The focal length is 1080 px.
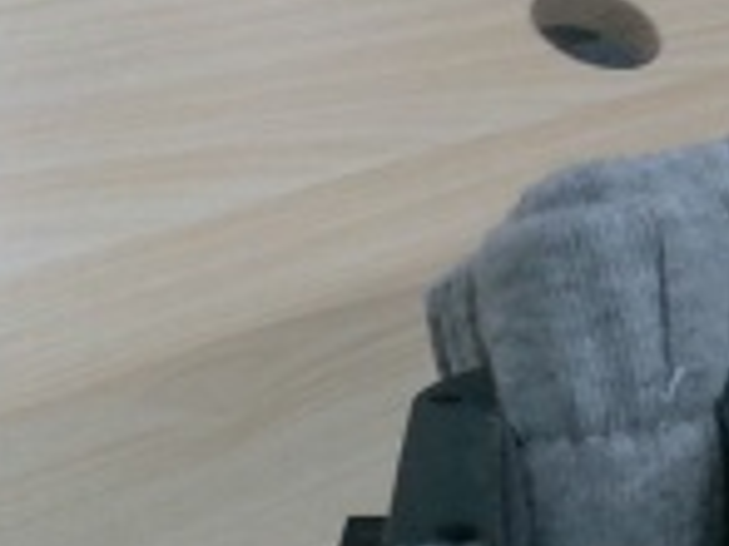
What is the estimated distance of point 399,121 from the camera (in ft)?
1.139

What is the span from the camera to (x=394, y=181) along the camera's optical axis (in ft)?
1.078

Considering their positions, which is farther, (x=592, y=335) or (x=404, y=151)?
(x=404, y=151)

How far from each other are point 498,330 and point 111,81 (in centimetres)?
25.8

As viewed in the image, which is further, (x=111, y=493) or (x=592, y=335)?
(x=111, y=493)

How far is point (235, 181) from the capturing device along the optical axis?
31.8cm

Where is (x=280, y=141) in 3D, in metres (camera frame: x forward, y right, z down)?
(0.333, -0.024, -0.038)

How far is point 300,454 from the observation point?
10.24 inches

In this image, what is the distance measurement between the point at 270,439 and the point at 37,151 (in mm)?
111

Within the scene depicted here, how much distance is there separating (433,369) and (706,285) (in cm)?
17.7

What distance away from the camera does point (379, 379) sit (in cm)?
27.8

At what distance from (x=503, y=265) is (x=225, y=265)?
0.654 ft

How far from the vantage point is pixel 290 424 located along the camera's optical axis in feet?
0.870

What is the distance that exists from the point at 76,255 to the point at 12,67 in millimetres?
76

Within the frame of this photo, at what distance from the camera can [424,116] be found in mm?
351

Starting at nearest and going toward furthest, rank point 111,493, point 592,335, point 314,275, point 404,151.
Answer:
point 592,335 → point 111,493 → point 314,275 → point 404,151

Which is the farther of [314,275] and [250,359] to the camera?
[314,275]

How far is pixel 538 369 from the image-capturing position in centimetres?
9.9

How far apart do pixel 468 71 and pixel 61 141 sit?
133 millimetres

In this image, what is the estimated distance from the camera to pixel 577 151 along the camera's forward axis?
351 millimetres

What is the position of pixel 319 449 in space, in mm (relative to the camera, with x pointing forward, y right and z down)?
(261, -10, 43)

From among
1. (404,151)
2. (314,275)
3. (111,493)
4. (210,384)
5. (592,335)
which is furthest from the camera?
(404,151)

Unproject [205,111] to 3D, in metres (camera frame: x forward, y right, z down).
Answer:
(0.337, -0.045, -0.047)
